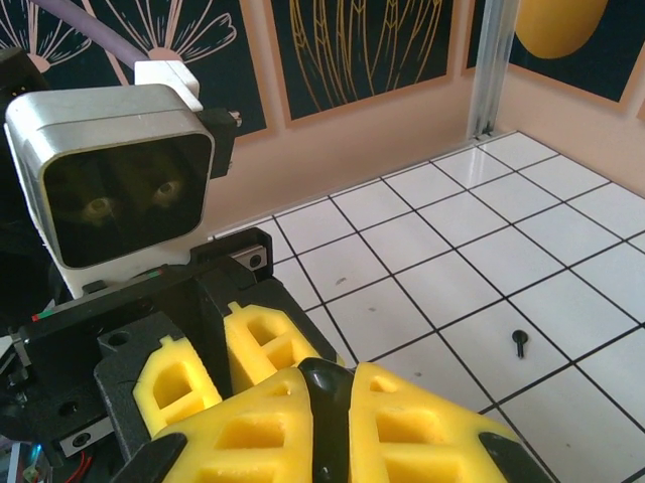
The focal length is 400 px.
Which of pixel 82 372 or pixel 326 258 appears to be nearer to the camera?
pixel 82 372

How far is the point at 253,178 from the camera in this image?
2.231ft

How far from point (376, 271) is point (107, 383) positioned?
0.454m

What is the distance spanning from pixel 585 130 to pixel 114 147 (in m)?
0.742

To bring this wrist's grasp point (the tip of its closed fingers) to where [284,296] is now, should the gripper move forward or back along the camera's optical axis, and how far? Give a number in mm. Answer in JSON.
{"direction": "forward", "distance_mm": 46}

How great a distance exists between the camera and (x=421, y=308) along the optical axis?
1.600ft

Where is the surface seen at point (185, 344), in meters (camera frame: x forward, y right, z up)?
(0.116, -0.040, -0.029)

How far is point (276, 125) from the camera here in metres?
0.644

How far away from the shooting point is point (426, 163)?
28.11 inches

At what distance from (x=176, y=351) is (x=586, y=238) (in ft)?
1.925

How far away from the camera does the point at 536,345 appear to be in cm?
43.4

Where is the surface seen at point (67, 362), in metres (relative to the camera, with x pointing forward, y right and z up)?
(0.123, -0.080, -0.037)

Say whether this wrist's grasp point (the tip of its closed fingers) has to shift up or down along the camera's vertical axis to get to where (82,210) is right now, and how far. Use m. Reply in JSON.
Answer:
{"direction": "up", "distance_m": 0.043}

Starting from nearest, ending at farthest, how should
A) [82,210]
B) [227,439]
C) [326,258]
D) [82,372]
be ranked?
[227,439] < [82,210] < [82,372] < [326,258]

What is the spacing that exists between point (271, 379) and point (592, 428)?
1.350ft

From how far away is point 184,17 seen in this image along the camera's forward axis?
19.84 inches

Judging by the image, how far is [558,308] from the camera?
464mm

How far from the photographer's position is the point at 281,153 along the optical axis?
0.676m

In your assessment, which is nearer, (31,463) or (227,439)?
(227,439)

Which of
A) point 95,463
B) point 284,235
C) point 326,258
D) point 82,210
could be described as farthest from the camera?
point 284,235

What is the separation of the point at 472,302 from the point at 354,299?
0.144 metres

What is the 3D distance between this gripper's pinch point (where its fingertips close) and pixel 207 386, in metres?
0.038

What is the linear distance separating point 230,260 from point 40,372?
0.223 ft

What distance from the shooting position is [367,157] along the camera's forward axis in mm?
754

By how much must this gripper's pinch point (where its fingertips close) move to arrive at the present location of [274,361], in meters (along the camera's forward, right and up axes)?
(0.030, -0.017, -0.002)

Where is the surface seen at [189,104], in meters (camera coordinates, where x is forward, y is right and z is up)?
(0.121, -0.040, 0.043)

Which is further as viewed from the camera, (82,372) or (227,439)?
(82,372)
